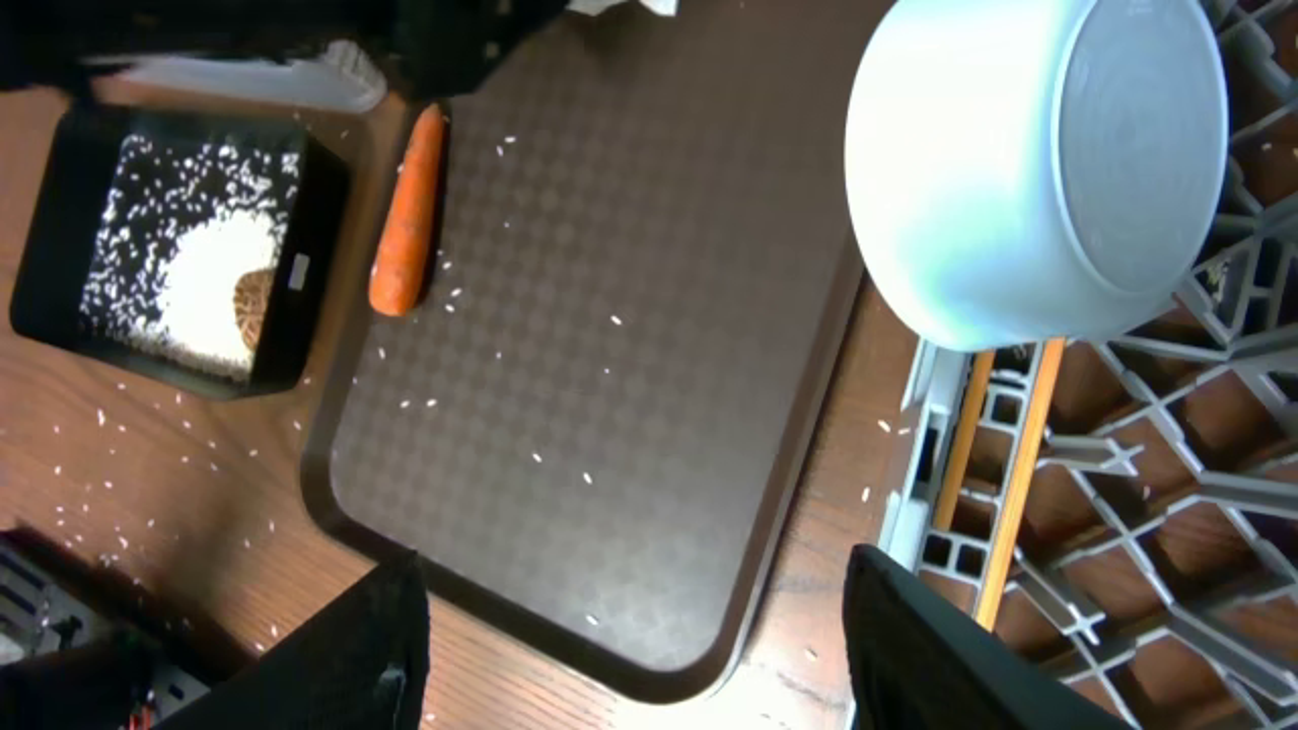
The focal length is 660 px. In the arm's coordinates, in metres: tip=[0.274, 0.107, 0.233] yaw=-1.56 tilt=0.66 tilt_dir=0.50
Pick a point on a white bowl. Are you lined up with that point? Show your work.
White bowl: at (1035, 155)
Going straight down, the gripper lands at: (817, 502)
Offset right in the image ≈ 0.071 m
Offset up in the image ≈ 0.093 m
Image right, in the arm's axes = (cos(yaw), sin(yaw)) = (cos(-1.56), sin(-1.56)) = (0.011, -1.000)
Image up, in the arm's axes = (-sin(yaw), cos(yaw)) = (1.000, 0.011)
Move = offset right * image right + offset up * image up = 0.071 * (0.011, -1.000) + 0.093 * (1.000, 0.011) = (0.094, -0.070) m
Target = tip + move = (0.274, 0.107) + (0.094, -0.070) = (0.368, 0.037) m
Length of the move = sqrt(0.094^2 + (-0.070)^2) = 0.117 m
Lined up (within 0.02 m)? 0.117 >= 0.02, so no
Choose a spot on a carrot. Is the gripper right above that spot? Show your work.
Carrot: at (408, 230)
Going straight down, the gripper lands at: (817, 502)
Offset right in the image ≈ -0.232 m
Offset up in the image ≈ 0.155 m
Image right, in the arm's axes = (cos(yaw), sin(yaw)) = (cos(-1.56), sin(-1.56)) = (0.011, -1.000)
Image up, in the arm's axes = (-sin(yaw), cos(yaw)) = (1.000, 0.011)
Move = offset right * image right + offset up * image up = -0.232 * (0.011, -1.000) + 0.155 * (1.000, 0.011) = (0.152, 0.234) m
Target = tip + move = (0.274, 0.107) + (0.152, 0.234) = (0.426, 0.341) m
Length of the move = sqrt(0.152^2 + 0.234^2) = 0.279 m
Lined up (within 0.02 m)? 0.279 >= 0.02, so no
